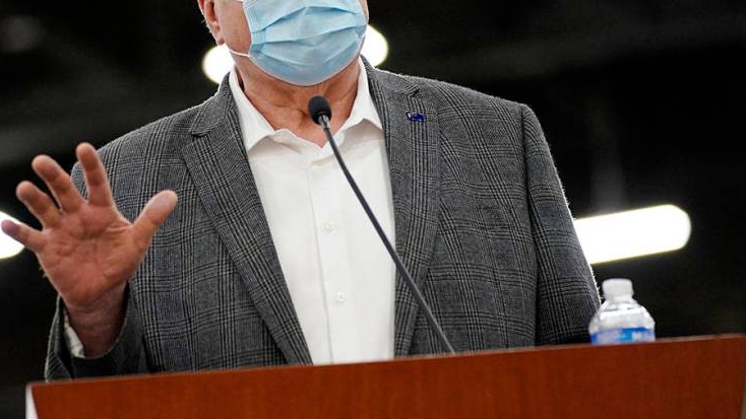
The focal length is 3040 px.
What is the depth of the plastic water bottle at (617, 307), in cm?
357.0
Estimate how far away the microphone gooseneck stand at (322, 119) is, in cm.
370.9
